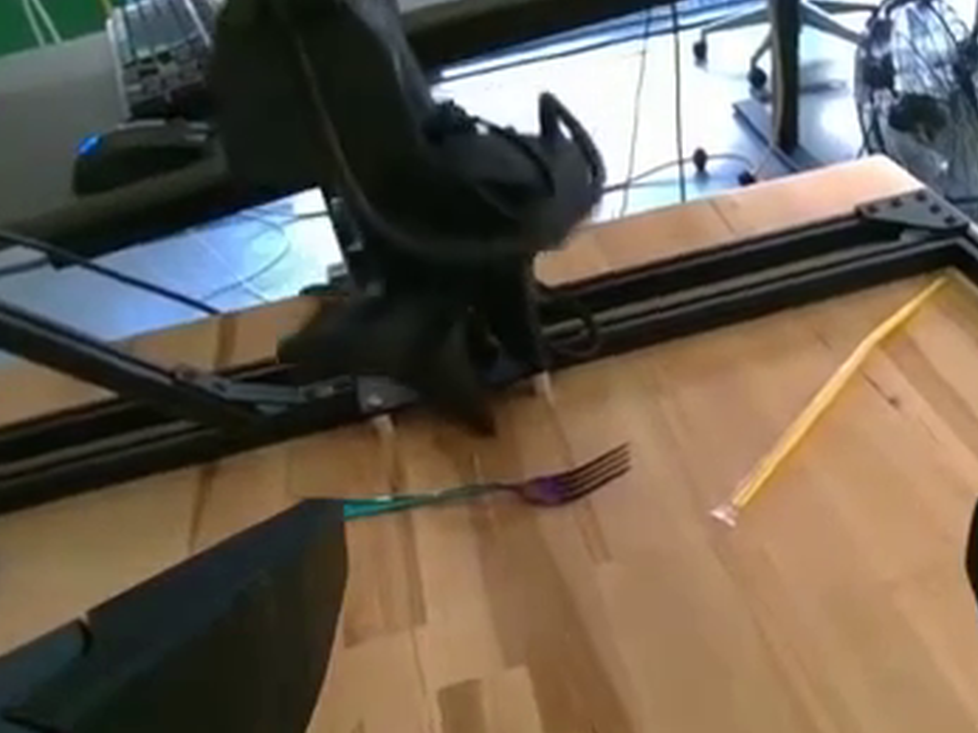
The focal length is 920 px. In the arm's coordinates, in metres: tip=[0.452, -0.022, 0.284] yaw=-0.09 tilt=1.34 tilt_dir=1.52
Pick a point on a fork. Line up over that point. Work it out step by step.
Fork: at (486, 489)
Going straight down, the gripper lands: below the picture
Gap right in the picture ≈ -0.116 m
Gap up in the picture ≈ 0.328 m
Picture right, in the arm's axes = (cos(yaw), sin(yaw)) = (cos(-0.09), sin(-0.09)) = (0.996, -0.090)
Picture up, in the arm's axes = (-sin(yaw), cos(yaw)) = (0.090, 0.996)
Move = gap right * picture right + gap up * picture up = -0.116 * (0.996, -0.090) + 0.328 * (0.090, 0.996) = (-0.086, 0.337) m
Goal = tip + move = (0.452, -0.022) + (-0.086, 0.337) = (0.366, 0.315) m
Distance to move = sqrt((-0.086)^2 + 0.337^2) = 0.348 m
Lined up before moving (within 0.02 m)? 0.348 >= 0.02, so no
